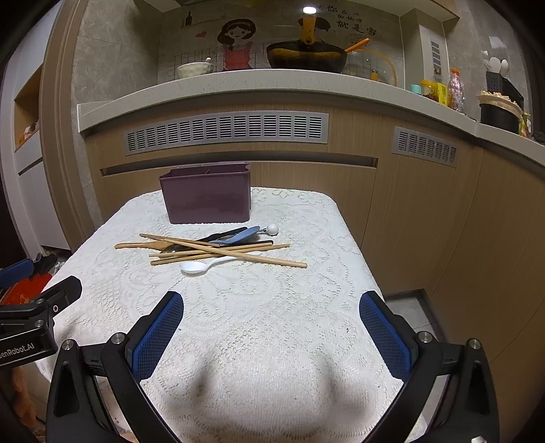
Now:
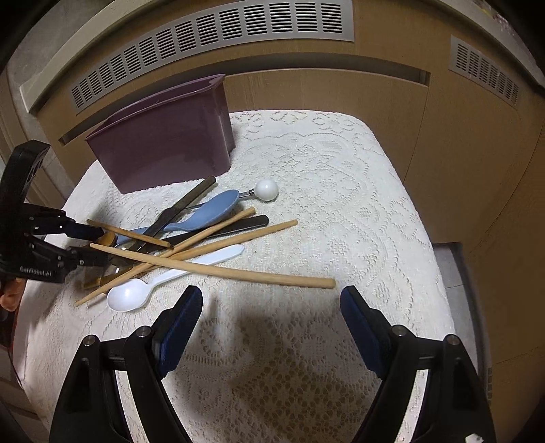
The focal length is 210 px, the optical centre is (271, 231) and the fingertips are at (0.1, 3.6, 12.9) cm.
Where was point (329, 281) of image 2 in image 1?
[304, 264]
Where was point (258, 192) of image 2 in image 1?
[268, 229]
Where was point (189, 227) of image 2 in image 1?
[228, 242]
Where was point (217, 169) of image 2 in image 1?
[243, 218]
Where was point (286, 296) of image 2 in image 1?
[284, 272]
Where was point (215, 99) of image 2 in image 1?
[248, 179]
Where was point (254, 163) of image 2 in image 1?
[263, 218]
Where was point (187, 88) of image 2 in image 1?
[229, 167]
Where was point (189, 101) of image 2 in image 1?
[234, 177]
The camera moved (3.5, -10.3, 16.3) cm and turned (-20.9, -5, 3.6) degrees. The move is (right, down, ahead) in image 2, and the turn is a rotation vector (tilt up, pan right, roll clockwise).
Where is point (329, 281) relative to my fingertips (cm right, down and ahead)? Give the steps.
Match in image 1: (304, 264)
Lens distortion: small
Without the rotation = (304, 264) rotated by (20.9, 5, -3.6) degrees = (323, 184)
Disparity in y = 184 - 281 = -97 px
Pixels from centre = 184 - 231 = -47 px
Depth = (focal length · move down - pixels from centre · move ahead) / disparity = (210 · (-10.3) - (-47) · 16.3) / (-97) = (-2163 - (-766.1)) / (-97) = -1396.9 / (-97) = 14.4 cm
Right of the camera ≈ 4.1 cm
Down from the camera ≈ 3.6 cm
From the fingertips = (right, down, depth) - fingertips = (4.1, 3.6, 14.4) - (0.1, 3.6, 12.9) = (4.0, 0.0, 1.5) cm
If I closed now, would that point be between the fingertips? maybe
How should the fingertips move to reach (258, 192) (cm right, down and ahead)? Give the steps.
Match in image 1: (268, 229)
Lens distortion: small
Without the rotation = (268, 229) rotated by (20.9, 5, -3.6) degrees = (284, 148)
Disparity in y = 148 - 192 = -44 px
Pixels from centre = 148 - 231 = -83 px
Depth = (focal length · move down - pixels from centre · move ahead) / disparity = (210 · (-10.3) - (-83) · 16.3) / (-44) = (-2163 - (-1352.9)) / (-44) = -810.1 / (-44) = 18.4 cm
Right of the camera = (x - centre x) · depth / focal length = (258 - 271) · 18.4 / 210 = -1.1 cm
Down from the camera = (y - centre y) · depth / focal length = (192 - 231) · 18.4 / 210 = -3.4 cm
From the fingertips = (right, down, depth) - fingertips = (-1.1, -3.4, 18.4) - (0.1, 3.6, 12.9) = (-1.2, -7.0, 5.5) cm
If I closed now, would that point be between the fingertips? no
